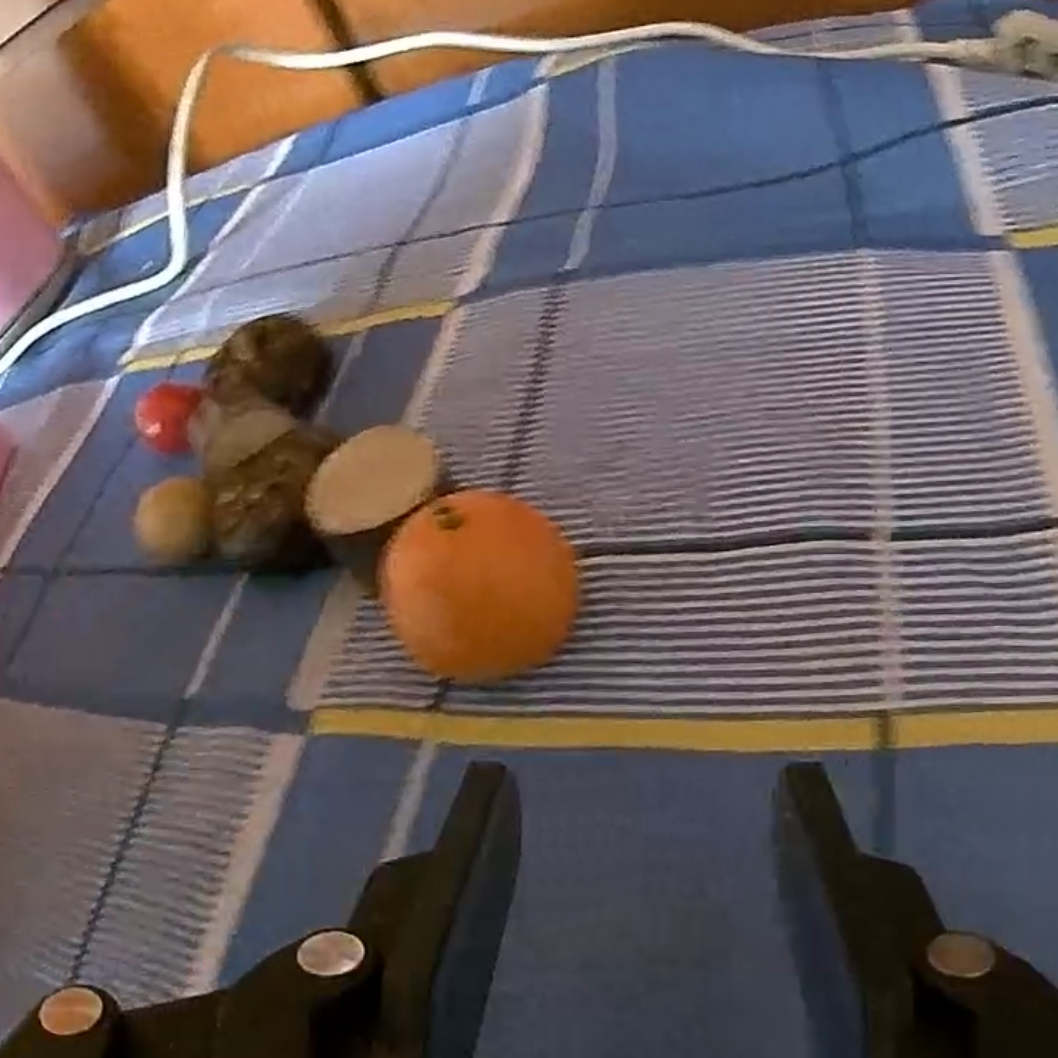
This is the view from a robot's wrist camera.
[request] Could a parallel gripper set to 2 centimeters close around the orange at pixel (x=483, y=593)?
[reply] No
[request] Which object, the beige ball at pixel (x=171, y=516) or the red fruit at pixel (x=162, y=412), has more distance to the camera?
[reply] The red fruit
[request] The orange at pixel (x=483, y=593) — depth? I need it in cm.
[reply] Approximately 16.7 centimeters
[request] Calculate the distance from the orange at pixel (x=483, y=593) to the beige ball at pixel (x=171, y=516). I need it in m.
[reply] Approximately 0.121 meters
